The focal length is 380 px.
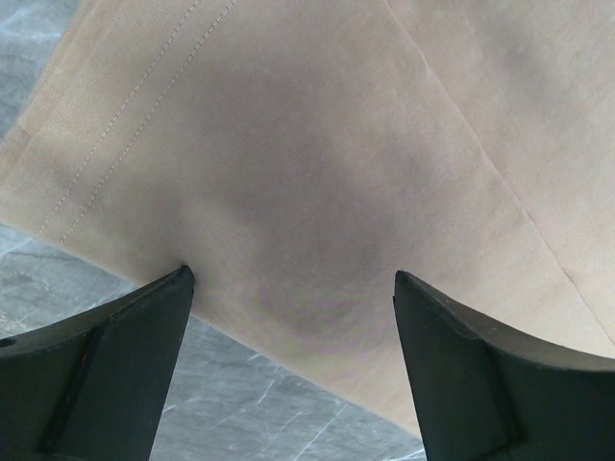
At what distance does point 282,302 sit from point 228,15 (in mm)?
110

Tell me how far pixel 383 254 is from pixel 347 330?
4.4 cm

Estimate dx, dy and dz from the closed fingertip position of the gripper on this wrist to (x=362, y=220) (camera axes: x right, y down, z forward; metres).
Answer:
(0.029, -0.023, 0.001)

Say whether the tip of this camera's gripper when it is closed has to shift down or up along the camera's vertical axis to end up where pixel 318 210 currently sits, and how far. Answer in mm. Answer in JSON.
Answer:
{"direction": "up", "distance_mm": 26}

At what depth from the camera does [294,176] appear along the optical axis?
0.452 feet

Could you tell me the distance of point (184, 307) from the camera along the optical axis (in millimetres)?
142

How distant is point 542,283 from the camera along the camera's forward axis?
7.19 inches

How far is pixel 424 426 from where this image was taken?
0.364ft

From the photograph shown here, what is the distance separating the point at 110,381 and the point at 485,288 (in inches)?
6.31

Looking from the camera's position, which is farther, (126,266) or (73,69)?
(126,266)

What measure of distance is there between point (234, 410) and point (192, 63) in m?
0.168

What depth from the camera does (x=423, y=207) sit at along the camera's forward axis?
152 mm

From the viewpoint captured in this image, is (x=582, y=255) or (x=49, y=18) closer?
(x=49, y=18)

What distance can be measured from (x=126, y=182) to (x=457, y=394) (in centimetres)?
12.0

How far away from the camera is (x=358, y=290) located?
16.8 centimetres

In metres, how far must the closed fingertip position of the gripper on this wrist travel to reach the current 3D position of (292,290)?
0.016

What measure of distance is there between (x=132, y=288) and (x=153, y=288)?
42 millimetres

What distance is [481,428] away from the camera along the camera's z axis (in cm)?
7.4

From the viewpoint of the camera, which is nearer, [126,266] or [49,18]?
[49,18]

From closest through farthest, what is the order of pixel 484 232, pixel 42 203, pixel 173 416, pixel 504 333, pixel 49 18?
1. pixel 504 333
2. pixel 49 18
3. pixel 42 203
4. pixel 484 232
5. pixel 173 416

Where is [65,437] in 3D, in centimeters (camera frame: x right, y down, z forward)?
(-4.8, 4.1, 7.4)

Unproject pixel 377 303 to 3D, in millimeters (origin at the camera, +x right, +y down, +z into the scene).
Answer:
(33, 33, 174)

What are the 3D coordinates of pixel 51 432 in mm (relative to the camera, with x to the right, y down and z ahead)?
(-48, 38, 70)

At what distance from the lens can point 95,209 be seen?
0.134 metres

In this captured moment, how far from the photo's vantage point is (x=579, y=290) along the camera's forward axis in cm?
18.9

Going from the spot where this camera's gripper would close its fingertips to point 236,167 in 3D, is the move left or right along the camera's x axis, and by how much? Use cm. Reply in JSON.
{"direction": "left", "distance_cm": 1.9}

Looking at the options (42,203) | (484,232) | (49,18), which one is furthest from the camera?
(484,232)
